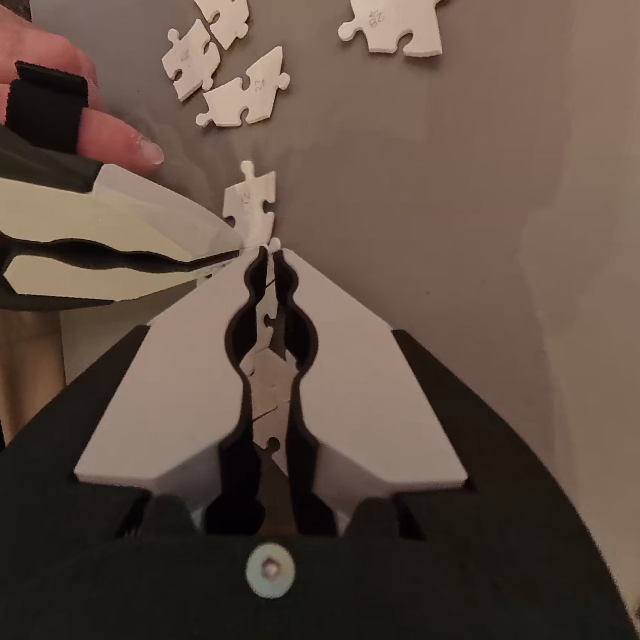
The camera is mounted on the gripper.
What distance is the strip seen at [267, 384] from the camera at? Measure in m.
0.159 m
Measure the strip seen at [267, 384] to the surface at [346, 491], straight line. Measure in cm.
9.1 cm
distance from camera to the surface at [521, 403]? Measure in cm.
12.1 cm
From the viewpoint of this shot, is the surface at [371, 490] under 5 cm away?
no
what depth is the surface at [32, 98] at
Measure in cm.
11.7 cm
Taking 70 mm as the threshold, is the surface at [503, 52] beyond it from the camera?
yes
